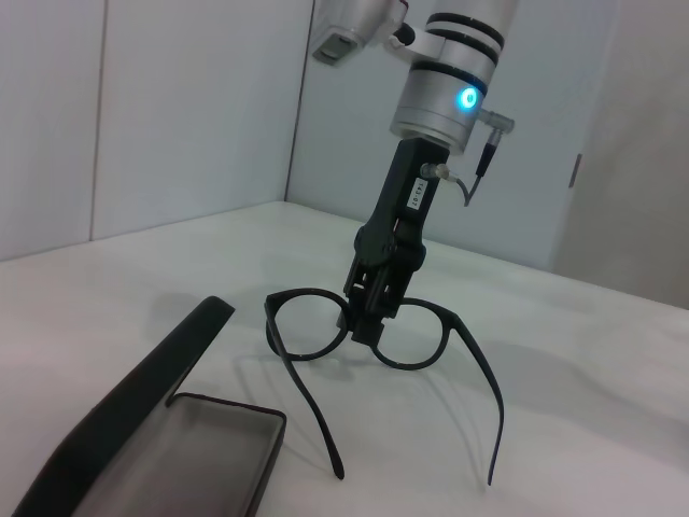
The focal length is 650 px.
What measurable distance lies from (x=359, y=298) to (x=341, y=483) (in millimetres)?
140

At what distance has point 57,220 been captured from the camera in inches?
23.60

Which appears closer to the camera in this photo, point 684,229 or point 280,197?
point 684,229

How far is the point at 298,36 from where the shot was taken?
90.8cm

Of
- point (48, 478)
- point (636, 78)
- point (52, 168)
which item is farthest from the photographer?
point (636, 78)

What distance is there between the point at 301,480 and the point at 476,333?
301mm

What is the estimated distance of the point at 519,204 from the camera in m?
0.877

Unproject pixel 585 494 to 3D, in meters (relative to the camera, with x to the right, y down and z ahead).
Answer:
(0.142, 0.135, 0.382)

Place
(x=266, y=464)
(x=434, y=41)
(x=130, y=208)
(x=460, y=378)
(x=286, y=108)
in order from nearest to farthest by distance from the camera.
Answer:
(x=266, y=464), (x=434, y=41), (x=460, y=378), (x=130, y=208), (x=286, y=108)

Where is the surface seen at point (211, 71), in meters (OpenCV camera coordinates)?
(-0.143, -0.215, 0.745)

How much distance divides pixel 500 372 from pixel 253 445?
243 mm

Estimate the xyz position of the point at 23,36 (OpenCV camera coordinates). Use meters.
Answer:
(-0.242, -0.174, 0.510)

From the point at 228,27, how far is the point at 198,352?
543 millimetres

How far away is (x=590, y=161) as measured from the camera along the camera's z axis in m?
0.853

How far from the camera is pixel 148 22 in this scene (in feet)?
2.068

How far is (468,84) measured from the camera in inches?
16.09

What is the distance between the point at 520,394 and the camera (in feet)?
1.628

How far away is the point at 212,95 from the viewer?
2.498 ft

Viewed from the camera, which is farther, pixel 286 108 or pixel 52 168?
pixel 286 108

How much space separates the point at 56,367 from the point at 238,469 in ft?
0.493

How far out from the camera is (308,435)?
0.390 meters

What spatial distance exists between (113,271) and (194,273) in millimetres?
74
